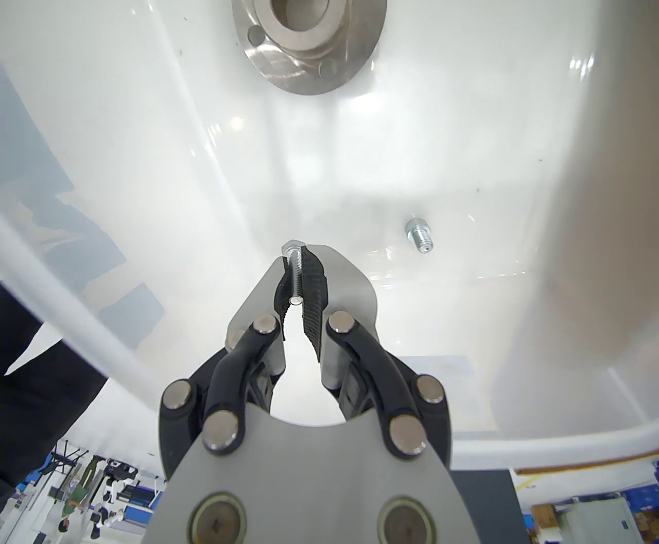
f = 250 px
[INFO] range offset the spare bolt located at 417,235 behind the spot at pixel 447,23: 0.05m
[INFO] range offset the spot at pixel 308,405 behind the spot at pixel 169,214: 0.15m
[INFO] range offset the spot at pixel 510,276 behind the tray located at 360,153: 0.03m
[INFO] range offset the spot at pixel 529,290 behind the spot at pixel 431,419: 0.08m
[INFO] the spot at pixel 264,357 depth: 0.08m
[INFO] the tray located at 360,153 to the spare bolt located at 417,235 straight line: 0.05m
